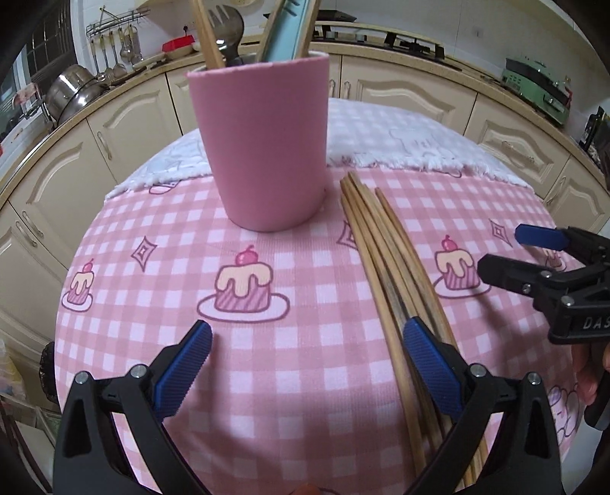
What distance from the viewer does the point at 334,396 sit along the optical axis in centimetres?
10.0

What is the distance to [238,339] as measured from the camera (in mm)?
117

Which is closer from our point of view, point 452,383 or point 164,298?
point 452,383

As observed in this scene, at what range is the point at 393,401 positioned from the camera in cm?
9.6

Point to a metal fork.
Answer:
[227,32]

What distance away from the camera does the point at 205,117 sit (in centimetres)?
9.6

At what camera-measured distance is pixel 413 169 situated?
0.205m

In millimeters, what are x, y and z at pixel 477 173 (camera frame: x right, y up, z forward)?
(201, 97, 212)

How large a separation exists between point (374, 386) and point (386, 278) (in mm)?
63

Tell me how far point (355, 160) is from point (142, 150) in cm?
105.3

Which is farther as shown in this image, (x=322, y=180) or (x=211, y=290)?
(x=322, y=180)

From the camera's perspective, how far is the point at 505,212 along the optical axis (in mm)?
177

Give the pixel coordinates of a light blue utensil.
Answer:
[284,27]

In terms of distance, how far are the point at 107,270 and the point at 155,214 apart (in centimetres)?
6.6

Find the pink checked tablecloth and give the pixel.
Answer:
(297,361)

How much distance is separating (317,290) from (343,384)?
5.5cm

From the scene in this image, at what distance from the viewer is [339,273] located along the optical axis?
5.54 inches

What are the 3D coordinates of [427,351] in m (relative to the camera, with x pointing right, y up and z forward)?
(0.051, -0.042, 0.085)

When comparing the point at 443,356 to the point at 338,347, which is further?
the point at 338,347

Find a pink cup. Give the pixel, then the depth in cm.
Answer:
(266, 144), 10.7 cm

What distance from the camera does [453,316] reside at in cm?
12.1
